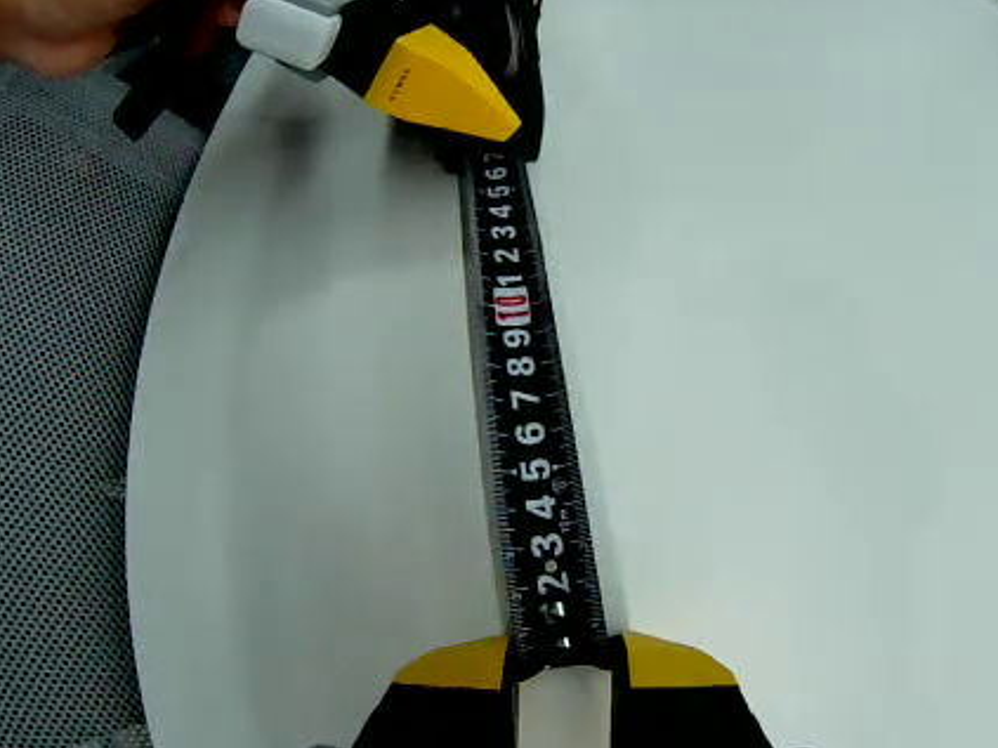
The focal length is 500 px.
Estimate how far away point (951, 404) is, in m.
0.140
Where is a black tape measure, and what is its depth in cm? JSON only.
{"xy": [539, 508], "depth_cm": 11.7}
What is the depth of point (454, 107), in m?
0.139
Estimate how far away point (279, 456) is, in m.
0.143
